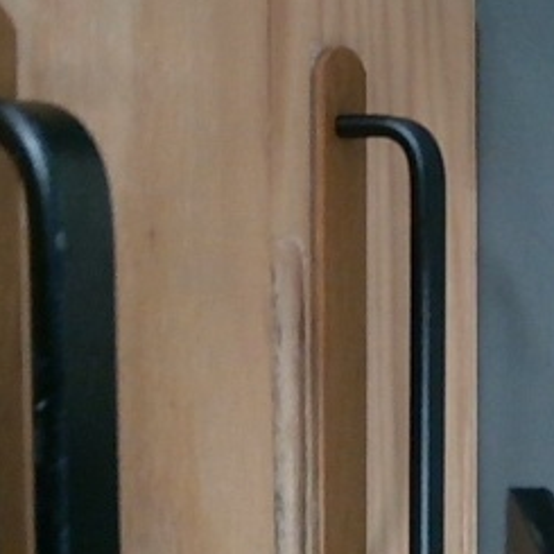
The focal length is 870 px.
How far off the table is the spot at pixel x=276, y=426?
It's 171 mm up.
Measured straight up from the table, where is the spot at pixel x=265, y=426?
It's 177 mm up.
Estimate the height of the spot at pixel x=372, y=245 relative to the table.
Its height is 114 mm.
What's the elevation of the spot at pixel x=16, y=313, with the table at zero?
Its height is 262 mm.
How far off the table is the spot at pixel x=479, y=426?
Its height is 0 mm.
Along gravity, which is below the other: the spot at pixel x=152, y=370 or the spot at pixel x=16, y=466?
The spot at pixel x=152, y=370 is lower.
